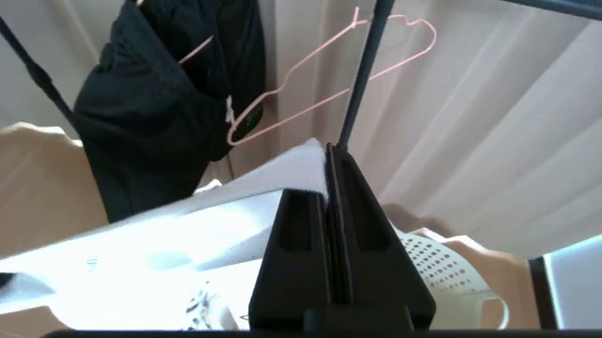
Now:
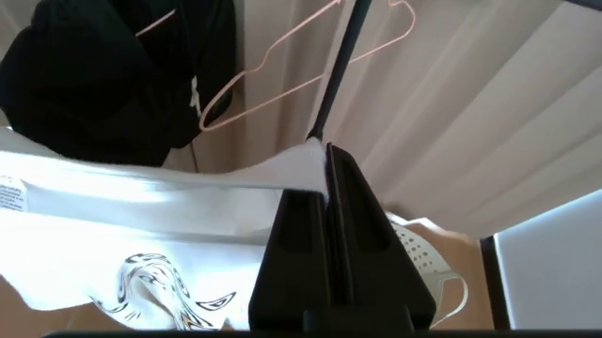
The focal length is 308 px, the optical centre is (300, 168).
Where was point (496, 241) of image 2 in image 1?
[546, 262]
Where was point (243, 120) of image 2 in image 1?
[275, 134]
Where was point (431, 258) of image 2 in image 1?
[468, 276]
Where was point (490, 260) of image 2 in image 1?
[540, 282]
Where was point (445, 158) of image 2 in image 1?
[482, 171]
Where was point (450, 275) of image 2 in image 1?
[489, 295]
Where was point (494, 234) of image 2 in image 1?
[544, 254]
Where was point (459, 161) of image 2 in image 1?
[497, 174]
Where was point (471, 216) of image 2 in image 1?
[516, 233]
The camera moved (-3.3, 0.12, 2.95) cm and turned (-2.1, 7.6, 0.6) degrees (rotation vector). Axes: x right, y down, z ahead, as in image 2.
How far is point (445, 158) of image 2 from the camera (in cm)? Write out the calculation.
Same point in image 1: (482, 171)
Lens distortion: small
Corrected for the turn = (482, 171) rotated by (2.1, -7.6, -0.6) degrees = (431, 158)
Disparity in x = 431 - 445 = -14 px
Pixels from centre = 431 - 300 = 131 px
Depth = (focal length * move right - pixels from centre * move ahead) / disparity = (308 * (-3.3) - 131 * 2.95) / (-14) = (-1016.4 - 386.45) / (-14) = -1402.85 / (-14) = 100.2 cm
